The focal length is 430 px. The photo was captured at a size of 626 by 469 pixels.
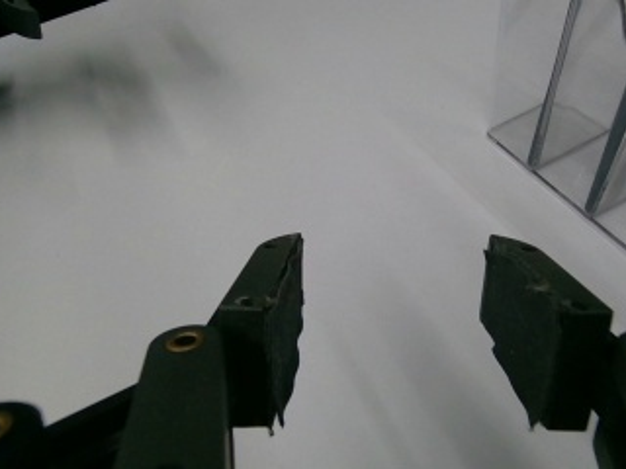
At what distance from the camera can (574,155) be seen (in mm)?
190

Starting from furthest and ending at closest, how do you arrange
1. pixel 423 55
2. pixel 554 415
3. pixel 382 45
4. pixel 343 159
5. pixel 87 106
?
pixel 87 106
pixel 382 45
pixel 423 55
pixel 343 159
pixel 554 415

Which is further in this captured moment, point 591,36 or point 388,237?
point 388,237

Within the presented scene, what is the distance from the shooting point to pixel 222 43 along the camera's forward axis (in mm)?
398

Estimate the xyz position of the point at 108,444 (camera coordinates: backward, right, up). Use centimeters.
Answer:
(-6.5, -3.0, -3.1)

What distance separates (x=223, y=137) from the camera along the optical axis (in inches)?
12.14

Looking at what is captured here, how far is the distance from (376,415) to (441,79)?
0.761ft

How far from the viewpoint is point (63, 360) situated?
221 mm

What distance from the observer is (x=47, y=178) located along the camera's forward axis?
323 mm

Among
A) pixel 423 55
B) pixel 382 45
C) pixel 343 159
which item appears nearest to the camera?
pixel 343 159

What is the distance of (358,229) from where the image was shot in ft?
0.749

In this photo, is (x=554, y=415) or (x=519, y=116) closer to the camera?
(x=554, y=415)

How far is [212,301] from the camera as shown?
222 mm

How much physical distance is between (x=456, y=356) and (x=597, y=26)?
0.139 m

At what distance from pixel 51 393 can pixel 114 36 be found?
0.377 m

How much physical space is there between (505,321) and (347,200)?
6.45 inches

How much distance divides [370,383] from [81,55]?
1.429 ft

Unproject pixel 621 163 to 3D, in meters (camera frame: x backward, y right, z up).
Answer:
(-0.167, 0.129, 0.030)

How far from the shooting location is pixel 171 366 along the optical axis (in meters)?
0.064

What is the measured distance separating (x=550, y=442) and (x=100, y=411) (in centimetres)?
15.1

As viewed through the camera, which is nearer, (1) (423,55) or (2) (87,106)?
(1) (423,55)

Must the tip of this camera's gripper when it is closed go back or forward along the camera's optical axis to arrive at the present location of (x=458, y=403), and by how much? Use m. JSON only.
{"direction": "forward", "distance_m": 0.051}

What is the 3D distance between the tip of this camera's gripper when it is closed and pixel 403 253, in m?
0.104

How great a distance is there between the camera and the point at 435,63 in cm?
30.8

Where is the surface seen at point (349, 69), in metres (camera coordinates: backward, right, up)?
(-0.328, 0.029, 0.128)

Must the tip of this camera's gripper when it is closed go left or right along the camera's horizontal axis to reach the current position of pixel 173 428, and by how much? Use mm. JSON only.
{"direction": "left", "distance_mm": 36}

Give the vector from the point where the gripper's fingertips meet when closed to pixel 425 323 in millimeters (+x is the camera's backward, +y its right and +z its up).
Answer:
(-75, 31, -33)
